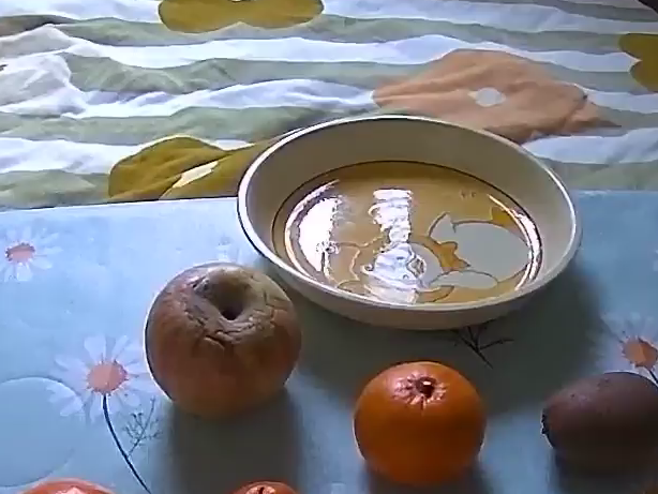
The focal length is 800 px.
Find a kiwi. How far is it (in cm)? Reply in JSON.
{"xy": [608, 422], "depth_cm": 34.1}
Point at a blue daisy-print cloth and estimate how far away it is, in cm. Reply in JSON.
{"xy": [48, 379], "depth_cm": 40.6}
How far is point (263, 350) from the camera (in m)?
0.351
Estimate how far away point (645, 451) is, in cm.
34.1
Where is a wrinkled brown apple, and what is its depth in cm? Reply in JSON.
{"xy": [222, 337], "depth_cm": 34.5}
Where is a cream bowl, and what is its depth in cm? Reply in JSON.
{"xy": [563, 240], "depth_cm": 43.7}
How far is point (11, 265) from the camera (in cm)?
47.5
